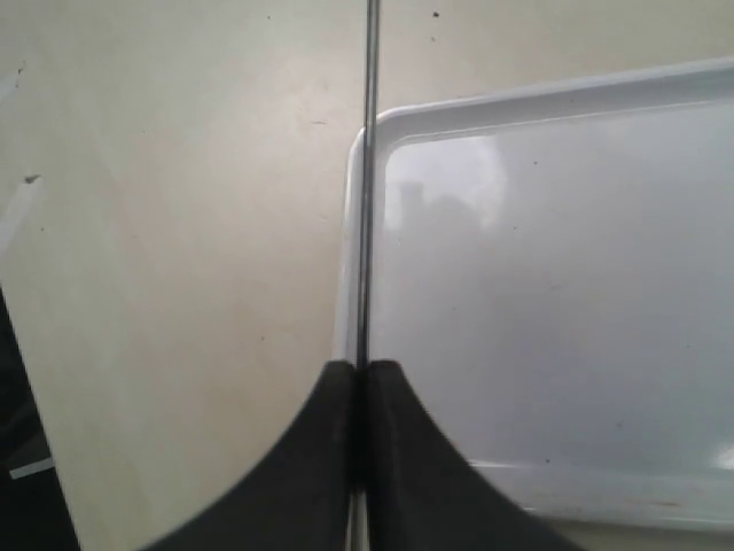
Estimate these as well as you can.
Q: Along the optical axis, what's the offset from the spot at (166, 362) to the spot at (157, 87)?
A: About 7.6 cm.
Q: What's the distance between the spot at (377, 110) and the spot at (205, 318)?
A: About 15.2 cm.
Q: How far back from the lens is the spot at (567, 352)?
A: About 24.5 cm.
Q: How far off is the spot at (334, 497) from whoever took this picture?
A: About 7.0 cm.
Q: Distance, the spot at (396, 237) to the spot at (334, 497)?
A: About 22.6 cm.
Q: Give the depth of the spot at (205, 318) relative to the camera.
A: About 31.5 cm.
